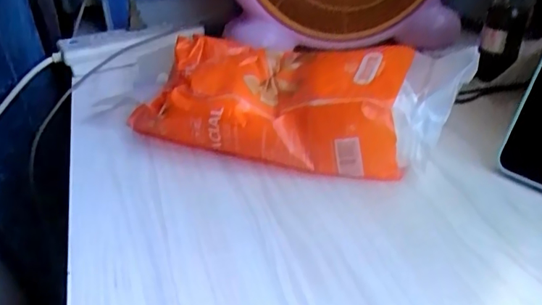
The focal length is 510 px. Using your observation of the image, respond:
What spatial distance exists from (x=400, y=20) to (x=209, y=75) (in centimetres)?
32.0

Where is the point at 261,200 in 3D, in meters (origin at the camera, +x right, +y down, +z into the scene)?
(-0.007, 0.038, 0.412)

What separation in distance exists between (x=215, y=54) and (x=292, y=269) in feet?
0.911

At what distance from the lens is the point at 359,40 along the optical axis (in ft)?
2.233

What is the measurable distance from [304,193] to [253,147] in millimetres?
83

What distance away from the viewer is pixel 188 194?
43.2cm

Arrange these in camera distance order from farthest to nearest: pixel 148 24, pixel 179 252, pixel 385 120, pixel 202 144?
pixel 148 24
pixel 202 144
pixel 385 120
pixel 179 252

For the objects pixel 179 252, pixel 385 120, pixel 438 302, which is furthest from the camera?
pixel 385 120

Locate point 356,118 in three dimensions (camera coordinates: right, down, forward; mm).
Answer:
(69, -27, 415)

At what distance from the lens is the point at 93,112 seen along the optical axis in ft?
1.854

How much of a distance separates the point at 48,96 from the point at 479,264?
582 mm

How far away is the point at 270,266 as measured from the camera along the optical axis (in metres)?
0.349

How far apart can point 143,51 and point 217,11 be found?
115mm

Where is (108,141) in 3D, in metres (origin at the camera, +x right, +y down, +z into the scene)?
(-0.164, -0.011, 0.515)

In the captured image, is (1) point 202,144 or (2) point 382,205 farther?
(1) point 202,144

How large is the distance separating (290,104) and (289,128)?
2.9cm

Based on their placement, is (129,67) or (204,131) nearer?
(204,131)

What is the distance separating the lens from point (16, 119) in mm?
733

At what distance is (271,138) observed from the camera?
438 mm

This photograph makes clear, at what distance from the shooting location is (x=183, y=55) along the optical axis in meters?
0.539

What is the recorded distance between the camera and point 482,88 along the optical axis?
57.5 centimetres

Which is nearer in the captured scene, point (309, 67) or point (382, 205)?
point (382, 205)

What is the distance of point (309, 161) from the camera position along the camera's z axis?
0.436 metres
